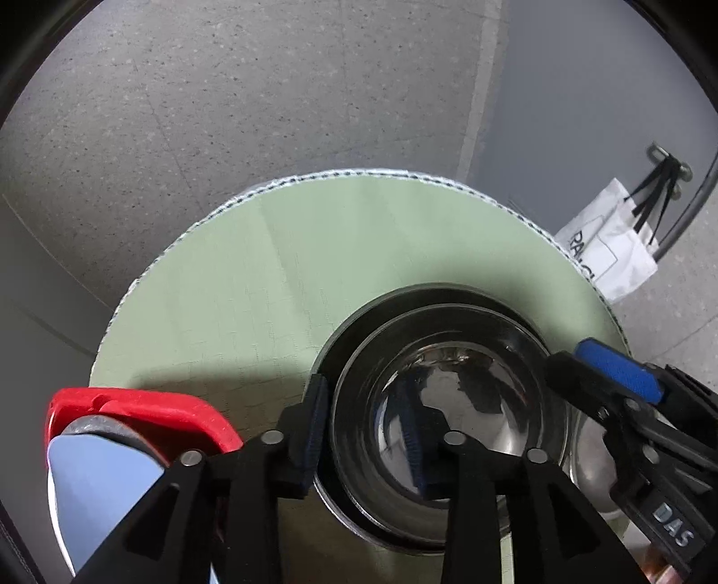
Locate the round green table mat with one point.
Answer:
[314,269]

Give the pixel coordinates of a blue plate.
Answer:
(103, 489)

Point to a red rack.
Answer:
[143, 413]

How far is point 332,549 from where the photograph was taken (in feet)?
0.427

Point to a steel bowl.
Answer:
(453, 404)

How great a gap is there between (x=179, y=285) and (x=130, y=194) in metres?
0.695

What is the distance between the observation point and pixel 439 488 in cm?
6.3

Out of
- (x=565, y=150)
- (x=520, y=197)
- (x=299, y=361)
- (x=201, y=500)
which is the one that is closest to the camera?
(x=201, y=500)

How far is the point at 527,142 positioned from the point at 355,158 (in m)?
0.636

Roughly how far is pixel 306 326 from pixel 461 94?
3.391 ft

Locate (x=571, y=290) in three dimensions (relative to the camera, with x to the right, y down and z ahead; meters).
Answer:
(0.202, -0.021, 0.209)

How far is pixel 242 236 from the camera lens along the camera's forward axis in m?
0.237

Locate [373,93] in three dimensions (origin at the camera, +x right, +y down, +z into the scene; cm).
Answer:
(4.4, -65.8, 64.8)

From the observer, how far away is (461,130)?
88.5 centimetres

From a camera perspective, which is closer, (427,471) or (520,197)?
(427,471)

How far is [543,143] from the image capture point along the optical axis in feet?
2.194

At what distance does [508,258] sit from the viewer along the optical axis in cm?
22.3

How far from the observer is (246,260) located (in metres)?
0.226

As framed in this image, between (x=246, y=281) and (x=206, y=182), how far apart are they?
2.283ft

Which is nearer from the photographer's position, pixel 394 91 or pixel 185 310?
pixel 185 310

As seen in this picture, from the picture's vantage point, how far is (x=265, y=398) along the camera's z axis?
6.97 inches
